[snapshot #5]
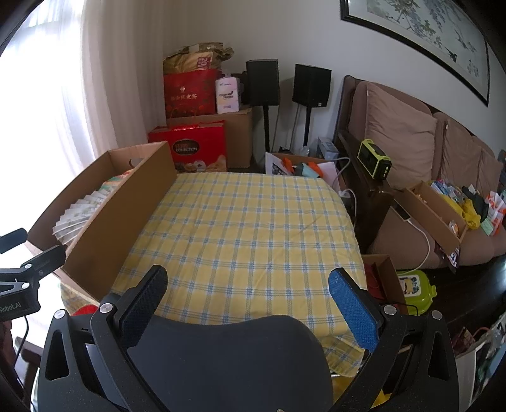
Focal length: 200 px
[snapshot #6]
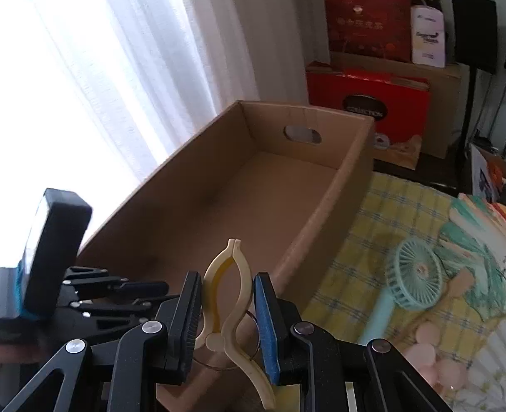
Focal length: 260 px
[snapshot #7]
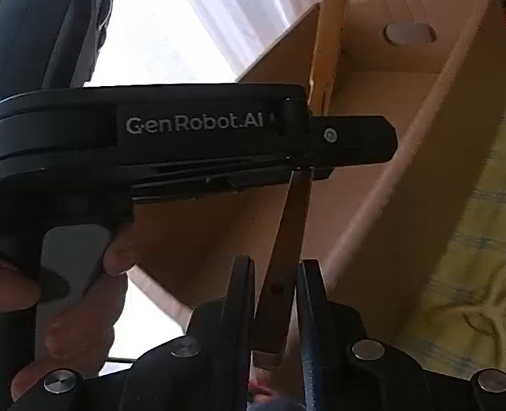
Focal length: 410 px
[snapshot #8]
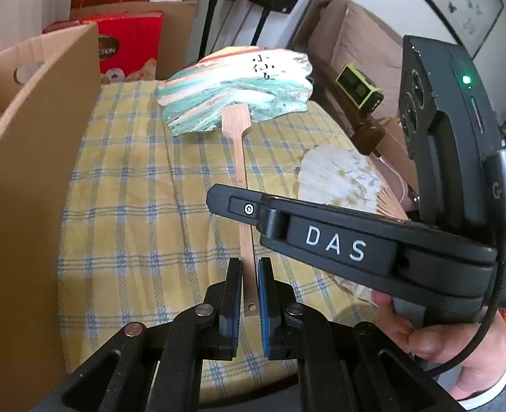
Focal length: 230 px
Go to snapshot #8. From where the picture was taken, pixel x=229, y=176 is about 241 millimeters away.
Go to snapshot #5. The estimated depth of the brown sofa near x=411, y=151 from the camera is 717 millimeters.
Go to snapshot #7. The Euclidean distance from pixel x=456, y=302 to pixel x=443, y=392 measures 231 millimeters.
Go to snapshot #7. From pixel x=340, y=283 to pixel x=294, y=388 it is 64 millimeters.
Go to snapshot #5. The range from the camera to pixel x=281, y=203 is 425 millimeters.
